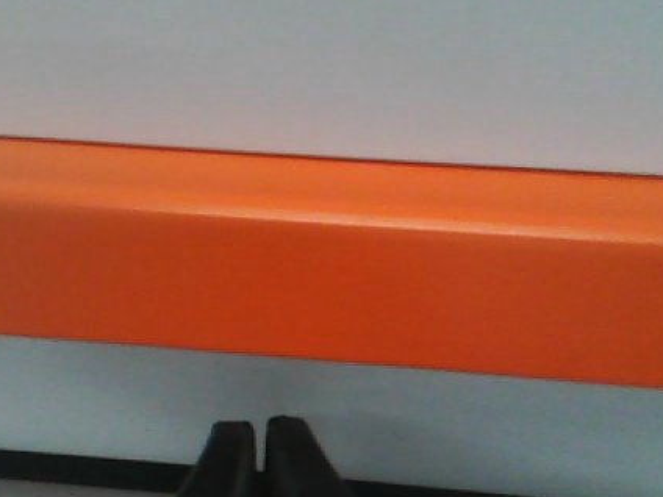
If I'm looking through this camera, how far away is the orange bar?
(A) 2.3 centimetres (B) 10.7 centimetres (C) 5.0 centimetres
(B) 10.7 centimetres
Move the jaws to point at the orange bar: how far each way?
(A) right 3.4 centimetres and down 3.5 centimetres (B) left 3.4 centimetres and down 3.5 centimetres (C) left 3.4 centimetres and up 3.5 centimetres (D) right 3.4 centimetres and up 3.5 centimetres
(D) right 3.4 centimetres and up 3.5 centimetres
